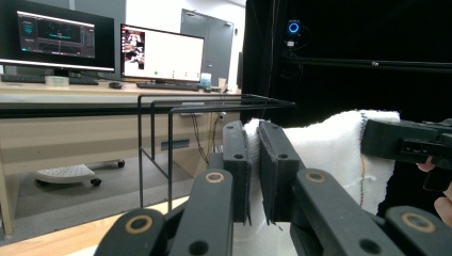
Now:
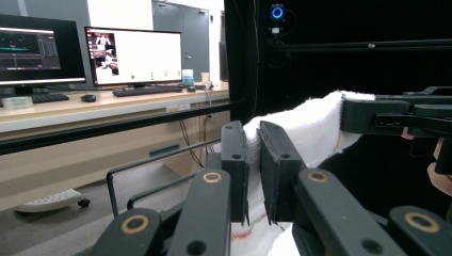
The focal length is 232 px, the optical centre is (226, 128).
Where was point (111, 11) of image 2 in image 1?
[144, 15]
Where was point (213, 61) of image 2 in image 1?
[232, 70]
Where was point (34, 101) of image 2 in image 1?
[70, 82]
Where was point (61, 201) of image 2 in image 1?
[76, 176]
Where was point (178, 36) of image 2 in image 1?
[201, 41]
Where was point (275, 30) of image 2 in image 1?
[290, 43]
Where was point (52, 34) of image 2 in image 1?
[93, 27]
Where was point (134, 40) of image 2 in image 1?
[162, 40]
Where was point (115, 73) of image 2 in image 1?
[141, 67]
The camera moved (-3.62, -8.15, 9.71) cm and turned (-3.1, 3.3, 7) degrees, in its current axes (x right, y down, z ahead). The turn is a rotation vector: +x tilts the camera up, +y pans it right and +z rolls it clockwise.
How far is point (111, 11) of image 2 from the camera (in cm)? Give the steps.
Same point in image 1: (144, 15)
Lens distortion: small
With the camera's turn undone = (144, 15) rotated by (3.1, -3.3, -7) degrees = (111, 8)
Parallax in y = 8 − 11 = -3 px, too small to triangulate
Depth by eye ≈ 351.2 cm
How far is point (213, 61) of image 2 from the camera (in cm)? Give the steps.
Same point in image 1: (232, 70)
Lens distortion: small
With the camera's turn undone = (232, 70) rotated by (3.1, -3.3, -7) degrees = (211, 57)
Parallax in y = 57 − 61 = -4 px, too small to triangulate
Depth by eye ≈ 507.9 cm
